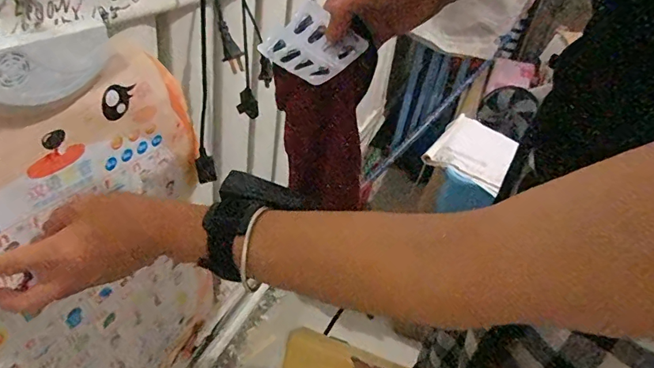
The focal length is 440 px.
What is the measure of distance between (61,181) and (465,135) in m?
0.846

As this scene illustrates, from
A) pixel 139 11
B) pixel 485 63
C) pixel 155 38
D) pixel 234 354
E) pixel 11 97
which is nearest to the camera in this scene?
pixel 11 97

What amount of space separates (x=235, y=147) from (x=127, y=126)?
0.786 ft

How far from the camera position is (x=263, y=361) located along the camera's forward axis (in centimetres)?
112.0

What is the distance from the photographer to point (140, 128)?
17.21 inches

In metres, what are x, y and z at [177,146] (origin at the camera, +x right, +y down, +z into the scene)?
(-0.174, -0.044, 0.501)

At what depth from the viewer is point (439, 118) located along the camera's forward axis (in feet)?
5.525

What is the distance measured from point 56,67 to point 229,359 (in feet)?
3.106

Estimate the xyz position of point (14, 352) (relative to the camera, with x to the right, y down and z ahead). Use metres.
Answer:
(-0.287, 0.154, 0.398)

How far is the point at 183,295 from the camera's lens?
644 mm

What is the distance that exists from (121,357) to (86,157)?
0.947 ft

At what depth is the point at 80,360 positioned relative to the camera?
48.0 cm

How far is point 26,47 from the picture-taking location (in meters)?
0.285

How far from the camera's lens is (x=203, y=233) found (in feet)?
1.193

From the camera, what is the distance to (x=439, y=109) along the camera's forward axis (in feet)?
5.526

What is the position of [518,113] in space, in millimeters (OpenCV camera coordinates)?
(511, -190, 1179)

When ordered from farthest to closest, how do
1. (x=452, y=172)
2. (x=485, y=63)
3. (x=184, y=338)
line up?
(x=485, y=63) > (x=452, y=172) > (x=184, y=338)

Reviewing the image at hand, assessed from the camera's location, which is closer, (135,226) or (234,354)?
(135,226)

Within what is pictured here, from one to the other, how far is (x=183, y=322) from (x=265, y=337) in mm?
534

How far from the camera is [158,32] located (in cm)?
44.3

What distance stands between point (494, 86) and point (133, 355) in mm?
1559

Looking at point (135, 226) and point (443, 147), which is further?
point (443, 147)
